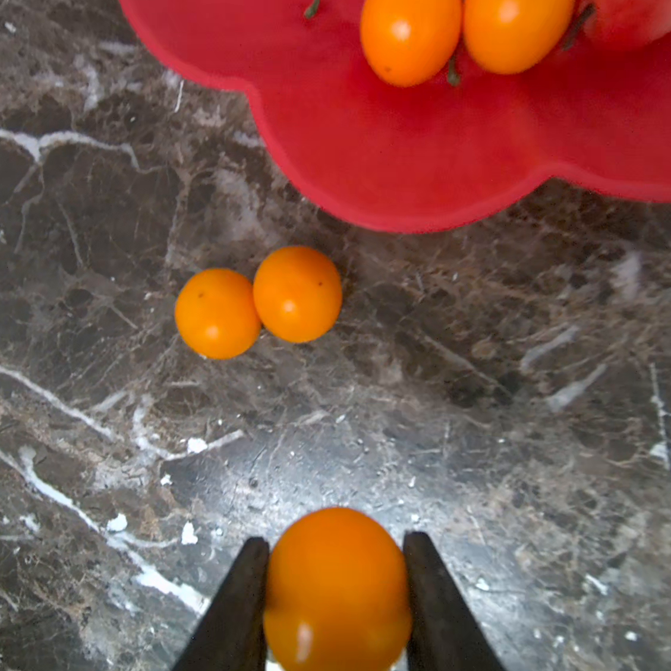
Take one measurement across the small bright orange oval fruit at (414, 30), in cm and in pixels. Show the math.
Actual span: about 3.3 cm
Edges: (359, 30), (460, 30)
Apparent span = 460 - 359 = 101 px
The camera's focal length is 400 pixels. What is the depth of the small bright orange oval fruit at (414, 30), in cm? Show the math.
Depth = focal length * actual span / apparent span = 400 * 3.3 / 101 = 13.1 cm
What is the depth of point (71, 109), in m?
0.19
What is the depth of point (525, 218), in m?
0.15
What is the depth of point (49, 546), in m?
0.20
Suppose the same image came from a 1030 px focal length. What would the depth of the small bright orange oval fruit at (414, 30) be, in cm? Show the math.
Depth = focal length * actual span / apparent span = 1030 * 3.3 / 101 = 33.7 cm
